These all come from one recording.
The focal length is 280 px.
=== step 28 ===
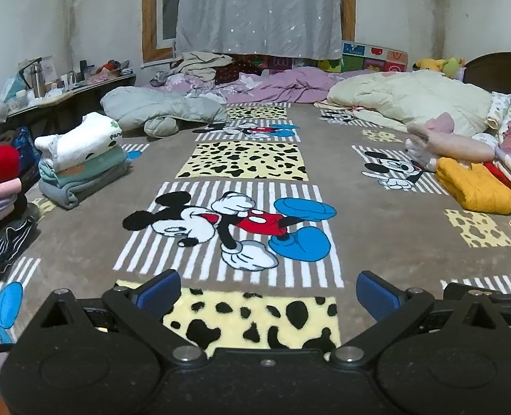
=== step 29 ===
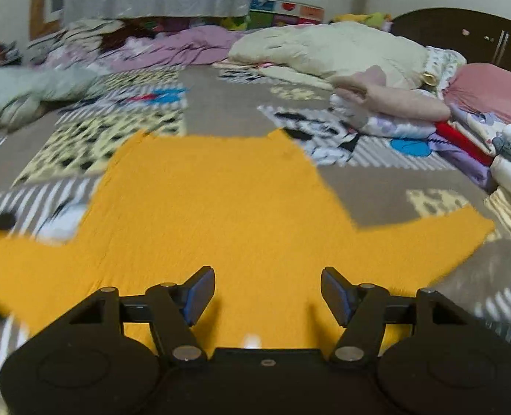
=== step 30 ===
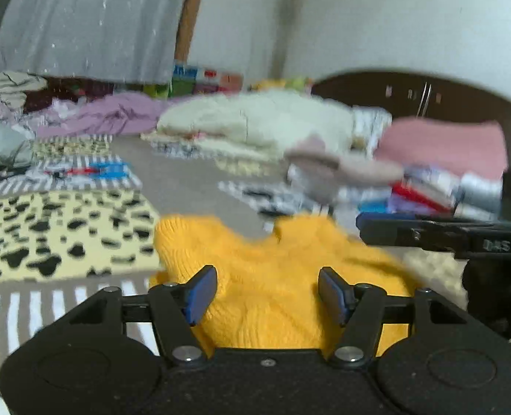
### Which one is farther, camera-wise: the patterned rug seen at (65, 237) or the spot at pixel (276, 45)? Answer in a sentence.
Of the patterned rug seen at (65, 237) and the spot at pixel (276, 45), the camera is farther from the spot at pixel (276, 45).

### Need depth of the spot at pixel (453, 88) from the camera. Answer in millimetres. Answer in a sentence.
From the lens, the spot at pixel (453, 88) is about 930 mm away.

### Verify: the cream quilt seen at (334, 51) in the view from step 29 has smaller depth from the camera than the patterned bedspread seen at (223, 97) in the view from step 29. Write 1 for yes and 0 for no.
0

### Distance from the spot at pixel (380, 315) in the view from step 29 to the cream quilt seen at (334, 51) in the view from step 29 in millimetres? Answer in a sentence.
Measured point to point, the cream quilt seen at (334, 51) in the view from step 29 and the spot at pixel (380, 315) in the view from step 29 are 985 mm apart.

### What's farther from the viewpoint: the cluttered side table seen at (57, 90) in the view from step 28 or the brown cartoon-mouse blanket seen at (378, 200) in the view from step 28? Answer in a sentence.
Between the cluttered side table seen at (57, 90) in the view from step 28 and the brown cartoon-mouse blanket seen at (378, 200) in the view from step 28, the more distant from the lens is the cluttered side table.

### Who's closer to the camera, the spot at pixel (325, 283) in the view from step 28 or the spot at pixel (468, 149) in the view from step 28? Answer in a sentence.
Of the spot at pixel (468, 149) in the view from step 28 and the spot at pixel (325, 283) in the view from step 28, the one nearer the lens is the spot at pixel (325, 283) in the view from step 28.

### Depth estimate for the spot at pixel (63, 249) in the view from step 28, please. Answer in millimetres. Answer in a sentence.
The spot at pixel (63, 249) in the view from step 28 has a depth from the camera of 392 mm.

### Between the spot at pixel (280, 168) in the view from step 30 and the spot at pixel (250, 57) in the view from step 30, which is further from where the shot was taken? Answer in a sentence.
Between the spot at pixel (250, 57) in the view from step 30 and the spot at pixel (280, 168) in the view from step 30, the one lying at greater depth is the spot at pixel (250, 57) in the view from step 30.

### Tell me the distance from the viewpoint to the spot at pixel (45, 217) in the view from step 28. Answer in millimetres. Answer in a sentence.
In camera coordinates, the spot at pixel (45, 217) in the view from step 28 has a depth of 477 mm.

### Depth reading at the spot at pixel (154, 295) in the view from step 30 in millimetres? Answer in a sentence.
The spot at pixel (154, 295) in the view from step 30 has a depth from the camera of 95 mm.

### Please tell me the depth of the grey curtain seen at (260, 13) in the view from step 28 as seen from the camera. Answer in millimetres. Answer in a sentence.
The camera's distance to the grey curtain seen at (260, 13) in the view from step 28 comes out to 1502 mm.

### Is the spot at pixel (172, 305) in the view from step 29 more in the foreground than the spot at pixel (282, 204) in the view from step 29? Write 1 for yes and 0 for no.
1

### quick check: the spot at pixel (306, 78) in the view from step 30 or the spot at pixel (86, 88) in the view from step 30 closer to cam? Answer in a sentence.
Comparing the spot at pixel (306, 78) in the view from step 30 and the spot at pixel (86, 88) in the view from step 30, the smaller distance from the camera belongs to the spot at pixel (86, 88) in the view from step 30.

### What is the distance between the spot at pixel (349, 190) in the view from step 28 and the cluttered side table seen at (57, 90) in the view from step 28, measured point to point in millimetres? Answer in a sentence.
A string stretched from the spot at pixel (349, 190) in the view from step 28 to the cluttered side table seen at (57, 90) in the view from step 28 would measure 1477 mm.

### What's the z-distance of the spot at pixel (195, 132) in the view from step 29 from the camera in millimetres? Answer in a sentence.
Measured from the camera, the spot at pixel (195, 132) in the view from step 29 is 470 mm away.

